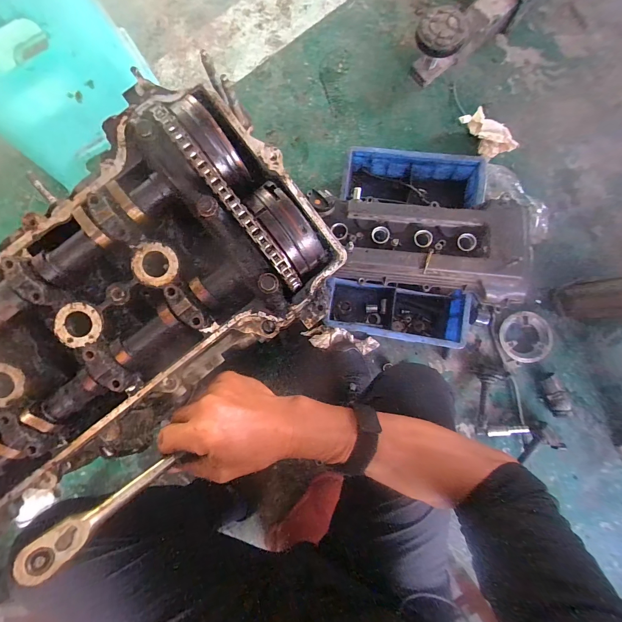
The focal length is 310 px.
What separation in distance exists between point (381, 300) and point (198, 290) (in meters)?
0.545

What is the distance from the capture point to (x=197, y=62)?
0.952m

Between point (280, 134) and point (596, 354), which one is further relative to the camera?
point (280, 134)

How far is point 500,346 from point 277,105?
919mm

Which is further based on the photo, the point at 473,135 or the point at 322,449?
the point at 473,135

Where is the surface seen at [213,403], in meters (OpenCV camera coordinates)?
(-0.083, 0.079, 0.266)

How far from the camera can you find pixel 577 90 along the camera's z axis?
2.558ft

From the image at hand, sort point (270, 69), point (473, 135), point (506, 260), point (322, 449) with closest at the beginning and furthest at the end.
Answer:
point (322, 449) < point (506, 260) < point (473, 135) < point (270, 69)

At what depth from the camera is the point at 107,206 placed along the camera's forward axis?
0.275m

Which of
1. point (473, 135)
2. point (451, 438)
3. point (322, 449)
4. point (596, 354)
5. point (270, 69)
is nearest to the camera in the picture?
point (322, 449)

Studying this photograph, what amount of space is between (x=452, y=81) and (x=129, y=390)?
3.464 feet

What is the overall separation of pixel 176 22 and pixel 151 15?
0.290ft

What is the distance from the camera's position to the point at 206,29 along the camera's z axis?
0.969 metres

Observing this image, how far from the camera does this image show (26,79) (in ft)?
1.871

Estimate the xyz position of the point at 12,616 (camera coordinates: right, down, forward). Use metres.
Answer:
(-0.723, 0.740, 0.759)

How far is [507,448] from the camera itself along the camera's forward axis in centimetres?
73.6

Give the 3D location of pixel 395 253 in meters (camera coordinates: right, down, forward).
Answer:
(0.173, -0.118, 0.639)

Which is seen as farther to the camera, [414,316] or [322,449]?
[414,316]

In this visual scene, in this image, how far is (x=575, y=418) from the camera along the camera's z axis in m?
0.708

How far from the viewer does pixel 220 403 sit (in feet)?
0.887

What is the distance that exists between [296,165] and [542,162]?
651 millimetres

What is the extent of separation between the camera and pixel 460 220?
2.097ft

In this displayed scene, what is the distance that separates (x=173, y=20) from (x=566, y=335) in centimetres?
149.4
